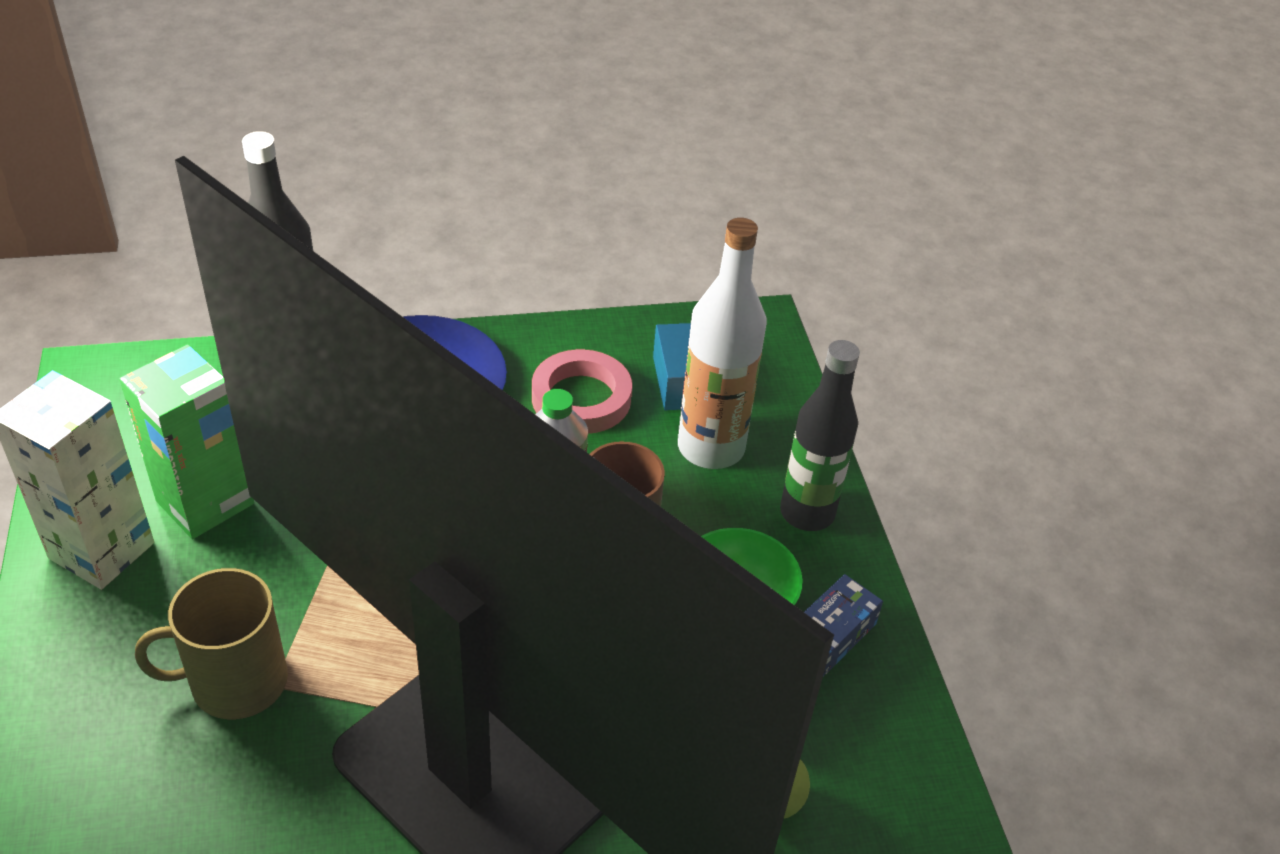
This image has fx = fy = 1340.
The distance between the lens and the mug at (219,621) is 1.24 m.
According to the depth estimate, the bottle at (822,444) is 1.32 m from the camera.
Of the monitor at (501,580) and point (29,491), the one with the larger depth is point (29,491).
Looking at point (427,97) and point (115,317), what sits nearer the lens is point (115,317).
